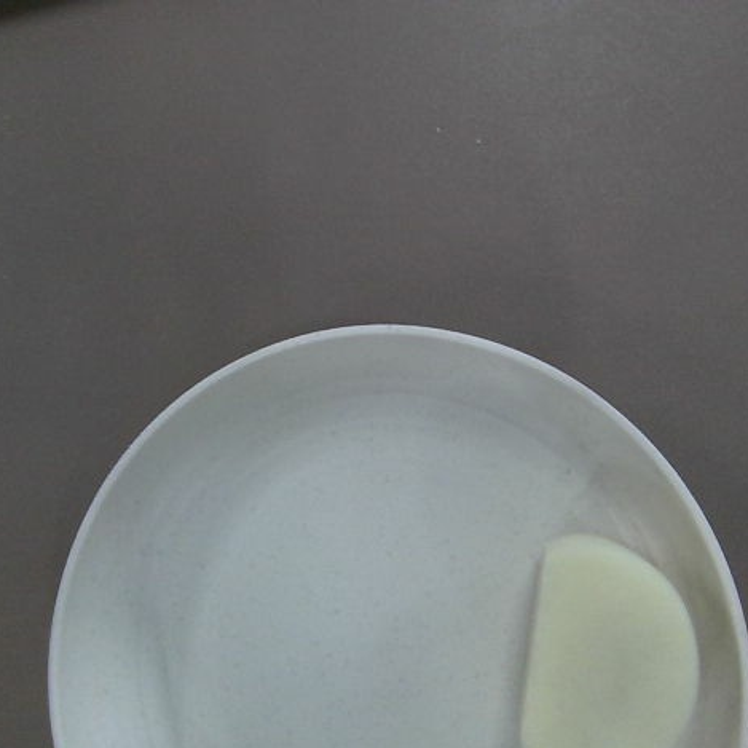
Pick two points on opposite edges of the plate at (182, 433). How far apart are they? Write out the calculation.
True size ≈ 19.1 cm
Opposite edges: (72, 545), (718, 545)
Size in the image = 718 − 72 = 646 px
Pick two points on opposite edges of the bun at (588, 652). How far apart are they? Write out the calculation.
True size ≈ 4.8 cm
Opposite edges: (529, 646), (698, 665)
Size in the image = √((698 − 529)² + (665 − 646)²) = 170 px
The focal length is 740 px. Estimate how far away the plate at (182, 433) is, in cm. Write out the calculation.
Distance from the camera = focal length × true size ÷ size in the image = 740 × 19.1 ÷ 646 = 21.9 cm
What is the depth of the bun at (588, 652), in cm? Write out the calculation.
Distance from the camera = focal length × true size ÷ size in the image = 740 × 4.8 ÷ 170 = 20.9 cm
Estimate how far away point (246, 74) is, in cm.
27.1
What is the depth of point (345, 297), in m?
0.25
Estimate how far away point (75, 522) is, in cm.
25.3
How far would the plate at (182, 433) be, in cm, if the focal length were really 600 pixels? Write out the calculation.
Distance from the camera = focal length × true size ÷ size in the image = 600 × 19.1 ÷ 646 = 17.7 cm
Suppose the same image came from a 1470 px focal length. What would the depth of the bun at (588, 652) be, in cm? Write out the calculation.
Distance from the camera = focal length × true size ÷ size in the image = 1470 × 4.8 ÷ 170 = 41.5 cm
